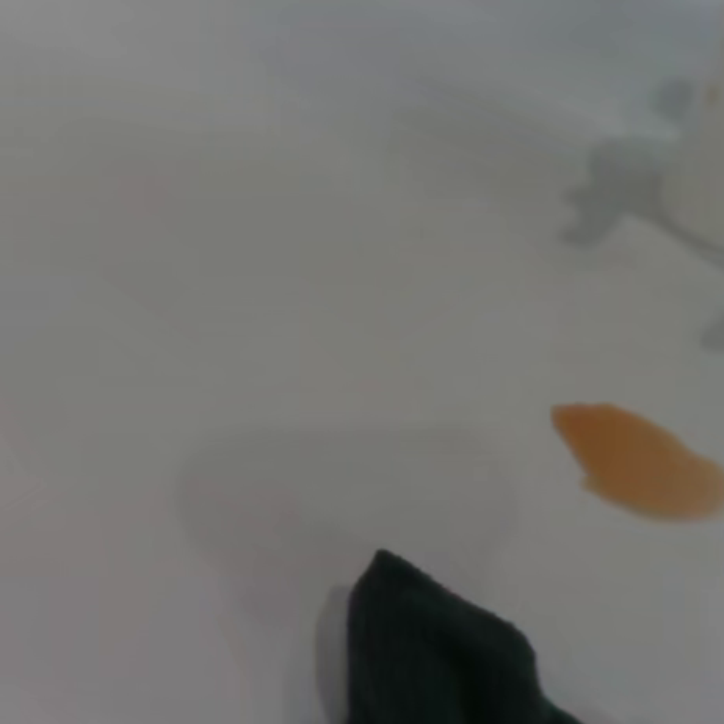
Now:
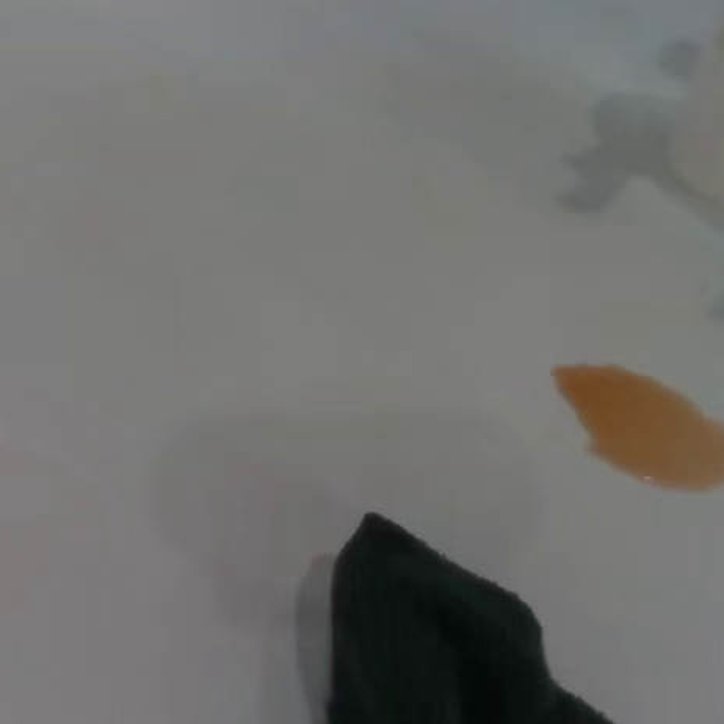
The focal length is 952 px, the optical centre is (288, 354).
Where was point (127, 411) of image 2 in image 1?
[160, 451]
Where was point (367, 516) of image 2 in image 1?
[378, 553]
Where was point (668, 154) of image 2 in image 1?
[661, 197]
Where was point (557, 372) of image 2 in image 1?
[554, 411]
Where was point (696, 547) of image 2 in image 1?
[681, 577]
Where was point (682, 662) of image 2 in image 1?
[666, 683]
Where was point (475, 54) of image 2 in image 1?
[479, 100]
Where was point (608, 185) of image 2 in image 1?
[604, 229]
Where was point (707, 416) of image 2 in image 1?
[694, 452]
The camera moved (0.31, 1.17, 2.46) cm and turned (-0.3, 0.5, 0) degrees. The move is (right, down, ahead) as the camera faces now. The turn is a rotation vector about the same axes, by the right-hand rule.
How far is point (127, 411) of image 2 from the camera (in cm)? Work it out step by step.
In image 1: (160, 451)
Lens distortion: small
Corrected for the turn = (160, 451) rotated by (0.3, -0.5, 0) degrees = (152, 446)
Shift in y = 446 − 411 = 35 px
Pixels from centre = 446 − 354 = 92 px
Depth = (focal length × move down − pixels from centre × move ahead) ÷ shift = (952 × 1.17 − 92 × 2.46) ÷ 35 = (1113.84 − 226.32) ÷ 35 = 887.52 ÷ 35 = 25.4 cm
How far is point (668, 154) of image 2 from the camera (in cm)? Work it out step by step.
In image 1: (661, 197)
Lens distortion: small
Corrected for the turn = (661, 197) rotated by (0.3, -0.5, 0) degrees = (652, 192)
Shift in y = 192 − 154 = 38 px
Pixels from centre = 192 − 354 = -162 px
Depth = (focal length × move down − pixels from centre × move ahead) ÷ shift = (952 × 1.17 − (-162) × 2.46) ÷ 38 = (1113.84 − (-398.52)) ÷ 38 = 1512.36 ÷ 38 = 39.8 cm
